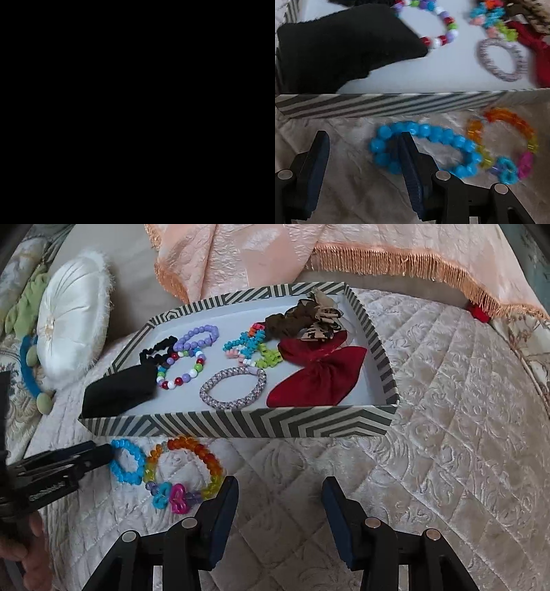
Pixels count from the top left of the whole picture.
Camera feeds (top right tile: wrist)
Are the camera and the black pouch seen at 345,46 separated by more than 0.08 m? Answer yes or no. yes
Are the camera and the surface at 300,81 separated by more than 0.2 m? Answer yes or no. no
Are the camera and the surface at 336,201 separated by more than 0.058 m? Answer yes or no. yes
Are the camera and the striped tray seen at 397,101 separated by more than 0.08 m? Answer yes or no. yes
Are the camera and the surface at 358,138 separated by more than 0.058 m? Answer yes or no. yes
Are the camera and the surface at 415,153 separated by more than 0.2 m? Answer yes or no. no
